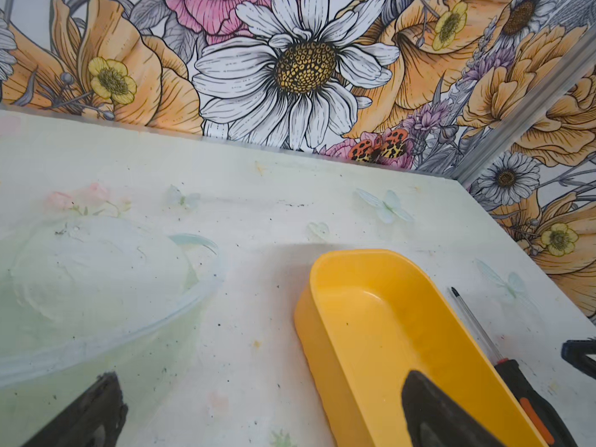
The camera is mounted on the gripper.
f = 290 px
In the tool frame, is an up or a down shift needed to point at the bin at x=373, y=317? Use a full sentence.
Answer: In the end effector's frame, the vertical direction toward the bin at x=373, y=317 is down.
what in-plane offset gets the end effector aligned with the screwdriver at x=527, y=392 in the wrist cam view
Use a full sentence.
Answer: The horizontal and vertical correction to target the screwdriver at x=527, y=392 is 300 mm to the right and 216 mm down.
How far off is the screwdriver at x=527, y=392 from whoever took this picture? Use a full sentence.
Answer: The screwdriver at x=527, y=392 lies at roughly 327 mm from the camera.
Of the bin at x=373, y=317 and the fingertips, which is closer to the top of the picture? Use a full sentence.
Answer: The bin at x=373, y=317 is closer to the top edge than the fingertips.
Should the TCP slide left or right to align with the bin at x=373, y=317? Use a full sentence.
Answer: Horizontally, the bin at x=373, y=317 is offset from the gripper to the right.
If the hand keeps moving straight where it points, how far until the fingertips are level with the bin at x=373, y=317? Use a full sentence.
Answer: In the gripper's forward direction, the gap from the tips to the bin at x=373, y=317 measures 191 mm.
